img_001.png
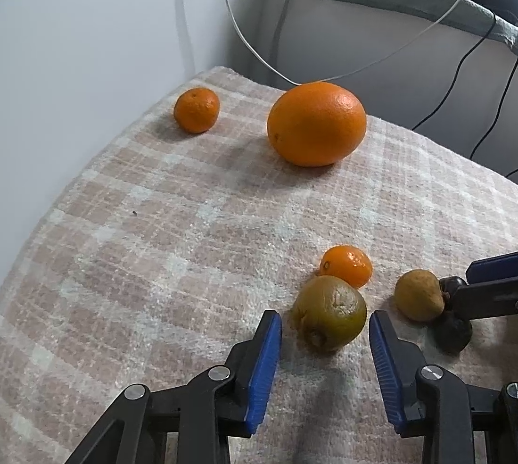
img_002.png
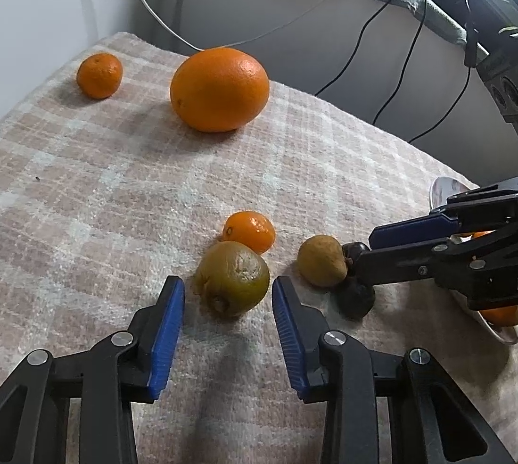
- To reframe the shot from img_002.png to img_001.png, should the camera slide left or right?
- left
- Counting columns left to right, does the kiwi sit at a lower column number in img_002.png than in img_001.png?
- yes
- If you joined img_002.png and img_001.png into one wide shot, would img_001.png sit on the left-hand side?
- yes
